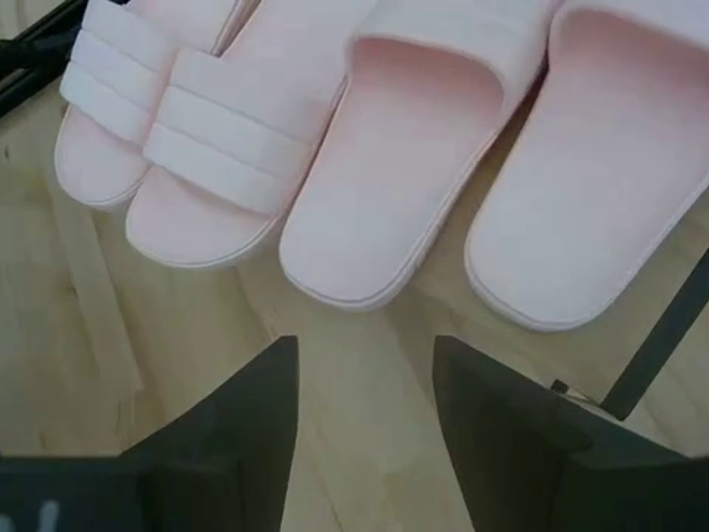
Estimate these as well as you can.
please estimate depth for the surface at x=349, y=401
16.4 in
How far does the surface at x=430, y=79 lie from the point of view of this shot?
9.9 in
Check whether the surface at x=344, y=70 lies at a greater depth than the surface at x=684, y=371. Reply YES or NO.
NO
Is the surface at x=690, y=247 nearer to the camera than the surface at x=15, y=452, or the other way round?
The surface at x=690, y=247
